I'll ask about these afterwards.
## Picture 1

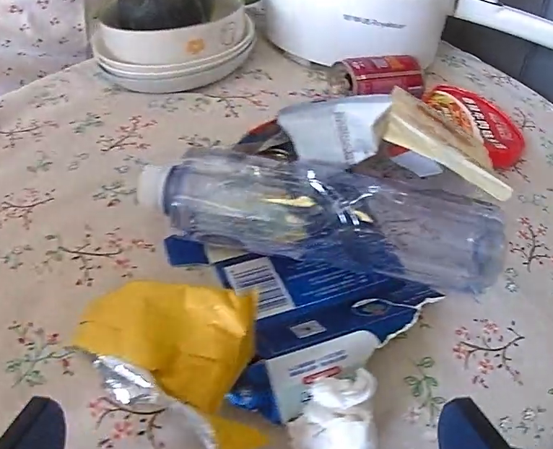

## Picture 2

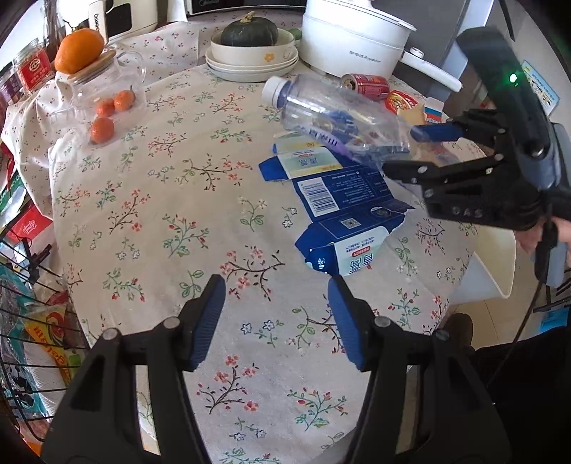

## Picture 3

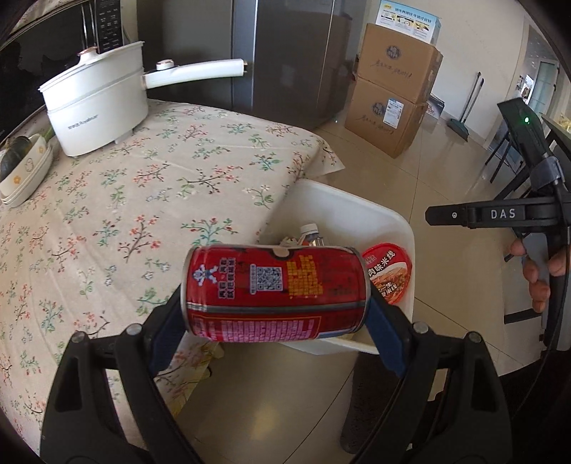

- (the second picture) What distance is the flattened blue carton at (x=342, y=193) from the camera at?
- It's about 23.4 cm away.
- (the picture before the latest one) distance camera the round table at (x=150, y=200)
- I'd say 20.9 cm.
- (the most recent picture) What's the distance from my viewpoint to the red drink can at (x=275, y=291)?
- Somewhere near 9.0 cm.
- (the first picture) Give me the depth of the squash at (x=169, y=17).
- Its depth is about 38.5 cm.
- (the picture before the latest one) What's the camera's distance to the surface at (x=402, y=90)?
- It's roughly 40.0 cm from the lens.
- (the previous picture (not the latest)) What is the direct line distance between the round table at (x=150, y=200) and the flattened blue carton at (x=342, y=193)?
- About 21.2 cm, straight-line.
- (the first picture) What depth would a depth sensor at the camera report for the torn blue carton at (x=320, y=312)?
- It's roughly 26.0 cm from the lens.
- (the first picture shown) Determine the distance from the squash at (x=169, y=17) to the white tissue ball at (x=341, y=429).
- About 37.7 cm.
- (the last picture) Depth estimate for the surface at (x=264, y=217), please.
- 22.7 cm, roughly.
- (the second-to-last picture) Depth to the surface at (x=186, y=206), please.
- About 21.1 cm from the camera.
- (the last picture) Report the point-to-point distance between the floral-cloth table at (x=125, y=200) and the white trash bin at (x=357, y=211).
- About 34.2 cm apart.
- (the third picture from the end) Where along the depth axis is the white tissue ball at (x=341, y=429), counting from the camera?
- 18.4 cm, roughly.
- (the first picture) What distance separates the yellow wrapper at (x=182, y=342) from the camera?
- 21.3 cm from the camera.
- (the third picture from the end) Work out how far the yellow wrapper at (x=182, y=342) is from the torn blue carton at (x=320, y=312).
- ~8.8 cm
